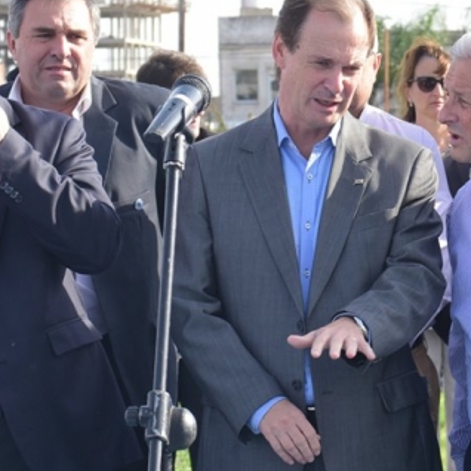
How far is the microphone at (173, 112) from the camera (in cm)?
402.3
